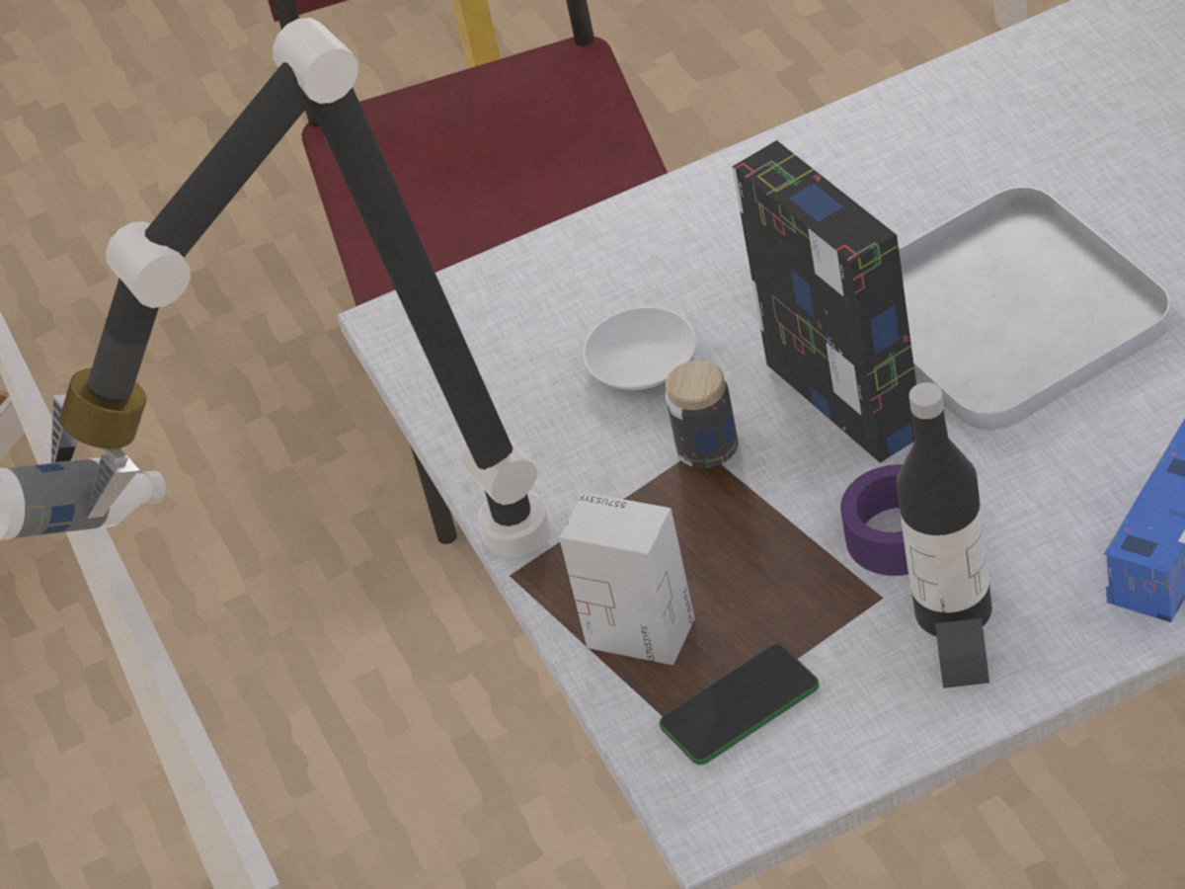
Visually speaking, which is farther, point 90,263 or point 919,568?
point 90,263

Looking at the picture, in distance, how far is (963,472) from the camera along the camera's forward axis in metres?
3.02

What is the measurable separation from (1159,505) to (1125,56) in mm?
765

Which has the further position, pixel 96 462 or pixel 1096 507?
pixel 1096 507

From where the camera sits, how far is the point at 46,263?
16.497 ft

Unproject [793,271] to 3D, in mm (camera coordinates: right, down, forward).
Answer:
(202, -174, 3264)

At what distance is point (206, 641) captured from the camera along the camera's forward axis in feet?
14.51

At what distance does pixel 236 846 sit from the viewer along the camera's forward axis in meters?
2.78

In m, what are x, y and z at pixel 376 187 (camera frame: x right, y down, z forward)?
(-0.195, -0.233, 2.947)

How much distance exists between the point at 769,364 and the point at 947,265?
9.20 inches

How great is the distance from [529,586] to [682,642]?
0.603 ft

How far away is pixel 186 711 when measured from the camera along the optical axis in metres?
2.89

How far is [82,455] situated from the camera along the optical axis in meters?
4.72

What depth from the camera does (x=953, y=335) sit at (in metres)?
3.44

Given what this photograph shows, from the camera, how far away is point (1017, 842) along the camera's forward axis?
3.97 meters

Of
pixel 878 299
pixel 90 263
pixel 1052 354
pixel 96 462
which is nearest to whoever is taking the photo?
pixel 96 462

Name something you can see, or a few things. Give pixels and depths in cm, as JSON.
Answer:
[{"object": "phone", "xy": [739, 704], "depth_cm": 313.1}, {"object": "box", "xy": [829, 298], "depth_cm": 322.4}]

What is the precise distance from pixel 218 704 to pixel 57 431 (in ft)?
4.62
